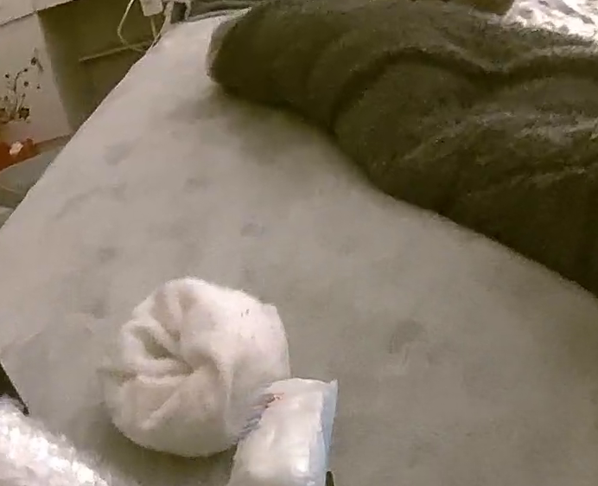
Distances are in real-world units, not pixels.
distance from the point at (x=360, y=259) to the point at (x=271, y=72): 21 centimeters.
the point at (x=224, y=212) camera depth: 32 centimeters.
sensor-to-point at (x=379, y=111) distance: 32 centimeters.
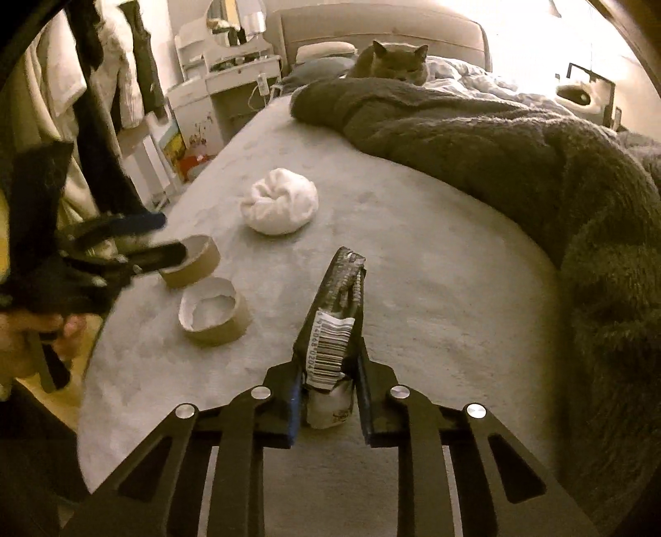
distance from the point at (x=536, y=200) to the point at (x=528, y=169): 3 centimeters.
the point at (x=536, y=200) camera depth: 15 centimeters.
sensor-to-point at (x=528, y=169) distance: 15 centimeters.
